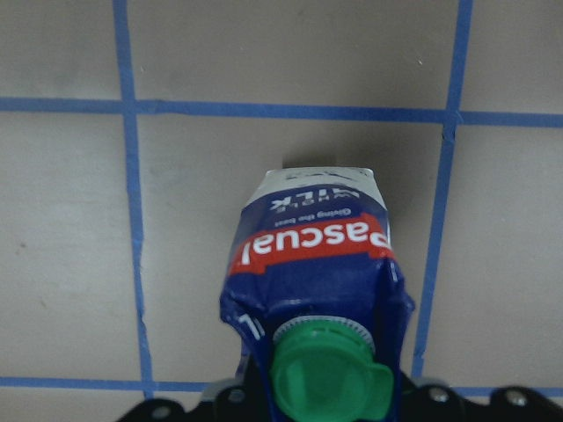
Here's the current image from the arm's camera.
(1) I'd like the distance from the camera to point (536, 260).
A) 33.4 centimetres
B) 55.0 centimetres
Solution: A) 33.4 centimetres
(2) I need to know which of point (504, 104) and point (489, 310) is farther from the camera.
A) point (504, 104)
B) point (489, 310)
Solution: B) point (489, 310)
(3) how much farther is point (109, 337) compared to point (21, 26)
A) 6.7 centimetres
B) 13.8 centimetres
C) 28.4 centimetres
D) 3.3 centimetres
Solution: A) 6.7 centimetres
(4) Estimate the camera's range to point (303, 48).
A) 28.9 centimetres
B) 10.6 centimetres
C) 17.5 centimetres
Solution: A) 28.9 centimetres
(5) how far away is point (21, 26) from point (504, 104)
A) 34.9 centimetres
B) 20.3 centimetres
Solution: A) 34.9 centimetres
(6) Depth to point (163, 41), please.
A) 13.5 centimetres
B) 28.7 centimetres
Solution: B) 28.7 centimetres
